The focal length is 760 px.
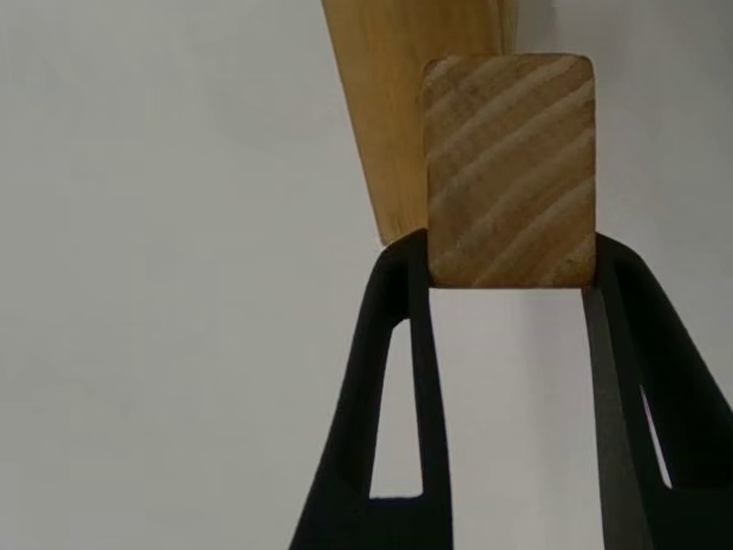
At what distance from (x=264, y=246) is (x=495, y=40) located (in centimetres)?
11.7

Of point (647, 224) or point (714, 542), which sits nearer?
point (714, 542)

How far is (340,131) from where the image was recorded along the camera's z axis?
200 millimetres

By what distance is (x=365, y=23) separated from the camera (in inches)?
5.09

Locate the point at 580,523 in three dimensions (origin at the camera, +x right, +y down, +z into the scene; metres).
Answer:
(0.081, 0.094, 0.278)

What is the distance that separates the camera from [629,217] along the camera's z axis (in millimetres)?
192

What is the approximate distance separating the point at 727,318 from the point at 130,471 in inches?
9.69

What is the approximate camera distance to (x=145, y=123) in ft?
0.704

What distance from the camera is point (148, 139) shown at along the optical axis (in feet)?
0.715

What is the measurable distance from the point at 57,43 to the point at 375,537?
0.176 m

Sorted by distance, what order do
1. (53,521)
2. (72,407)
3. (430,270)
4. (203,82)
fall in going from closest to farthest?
(430,270), (203,82), (72,407), (53,521)

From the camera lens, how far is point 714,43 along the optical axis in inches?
6.28

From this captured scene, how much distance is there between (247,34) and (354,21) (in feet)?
0.223

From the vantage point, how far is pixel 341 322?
0.244m

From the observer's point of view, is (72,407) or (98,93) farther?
(72,407)

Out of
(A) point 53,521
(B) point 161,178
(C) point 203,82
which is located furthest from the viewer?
(A) point 53,521

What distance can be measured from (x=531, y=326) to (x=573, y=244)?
4.83 inches

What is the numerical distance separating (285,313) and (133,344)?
6.3 cm

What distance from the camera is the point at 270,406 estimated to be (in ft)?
0.914

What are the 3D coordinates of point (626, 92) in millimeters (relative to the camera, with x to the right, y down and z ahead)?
(60, -42, 172)

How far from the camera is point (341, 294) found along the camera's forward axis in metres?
0.236

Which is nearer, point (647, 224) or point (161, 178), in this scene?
point (647, 224)

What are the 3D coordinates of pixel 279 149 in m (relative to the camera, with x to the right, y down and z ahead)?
(-0.023, -0.033, 0.209)
